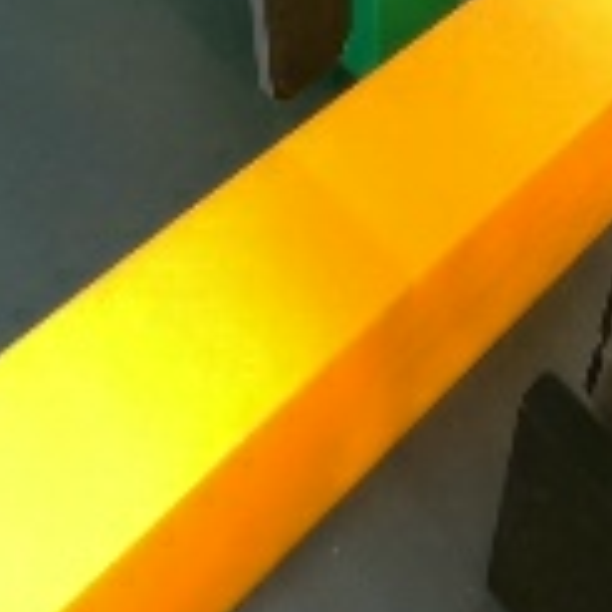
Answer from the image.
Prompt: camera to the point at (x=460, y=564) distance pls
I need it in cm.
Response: 14.8 centimeters

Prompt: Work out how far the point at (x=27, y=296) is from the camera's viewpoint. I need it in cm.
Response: 18.9 centimeters

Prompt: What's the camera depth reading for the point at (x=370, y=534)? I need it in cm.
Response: 15.3 centimeters

